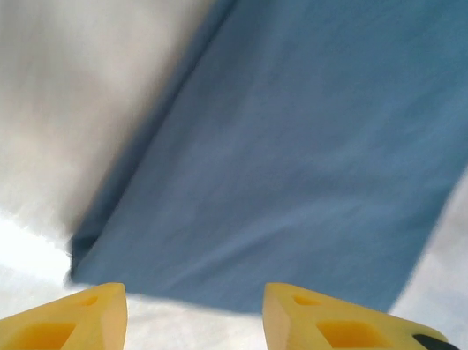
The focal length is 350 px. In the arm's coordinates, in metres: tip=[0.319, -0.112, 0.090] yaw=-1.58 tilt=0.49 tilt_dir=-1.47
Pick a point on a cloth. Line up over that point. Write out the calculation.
Cloth: pixel (307, 151)
Where the gripper would land: (116, 195)
Gap right in the picture ≈ 0.107 m
Gap up in the picture ≈ 0.003 m
Picture right, in the arm's axes = (cos(yaw), sin(yaw)) = (cos(-1.58), sin(-1.58)) = (-0.009, -1.000)
Picture up, in the arm's axes = (-sin(yaw), cos(yaw)) = (1.000, -0.009)
Move = gap right * picture right + gap up * picture up = 0.107 * (-0.009, -1.000) + 0.003 * (1.000, -0.009) = (0.002, -0.107) m
New position = tip + move = (0.319, -0.112) + (0.002, -0.107) = (0.321, -0.219) m
Distance to move = sqrt(0.002^2 + (-0.107)^2) = 0.107 m
Already lined up (within 0.02 m)? 0.107 >= 0.02, so no
